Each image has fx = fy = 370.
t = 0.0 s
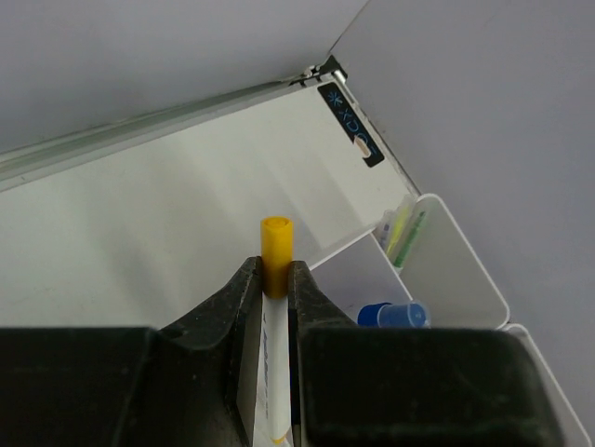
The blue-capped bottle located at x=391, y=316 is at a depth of 20.4 centimeters.
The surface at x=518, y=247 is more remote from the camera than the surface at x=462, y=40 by 6.3 centimeters.
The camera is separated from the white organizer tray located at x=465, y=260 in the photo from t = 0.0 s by 23.8 centimeters.
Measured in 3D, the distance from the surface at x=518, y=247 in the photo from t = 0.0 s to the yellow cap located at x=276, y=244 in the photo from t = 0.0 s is 39.8 centimeters.
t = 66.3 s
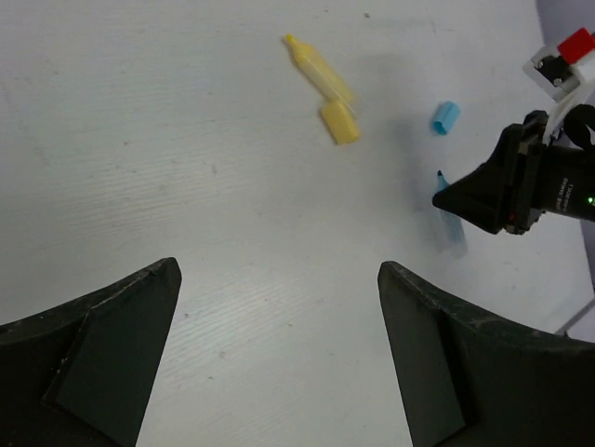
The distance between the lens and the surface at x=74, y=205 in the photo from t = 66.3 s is 25.1 centimeters.
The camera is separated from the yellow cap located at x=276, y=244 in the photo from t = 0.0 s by 13.2 centimeters.
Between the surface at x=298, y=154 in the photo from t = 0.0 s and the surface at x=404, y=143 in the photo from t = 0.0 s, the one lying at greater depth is the surface at x=404, y=143 in the photo from t = 0.0 s.
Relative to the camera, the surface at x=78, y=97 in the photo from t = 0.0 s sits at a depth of 27.0 centimeters.
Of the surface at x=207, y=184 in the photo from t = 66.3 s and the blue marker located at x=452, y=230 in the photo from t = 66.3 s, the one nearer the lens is the surface at x=207, y=184 in the photo from t = 66.3 s.
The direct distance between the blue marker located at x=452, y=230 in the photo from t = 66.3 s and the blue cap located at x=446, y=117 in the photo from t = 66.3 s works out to 13.6 centimeters.
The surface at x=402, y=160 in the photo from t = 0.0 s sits 47.3 centimeters from the camera.
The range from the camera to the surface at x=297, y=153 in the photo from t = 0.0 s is 37.0 centimeters.
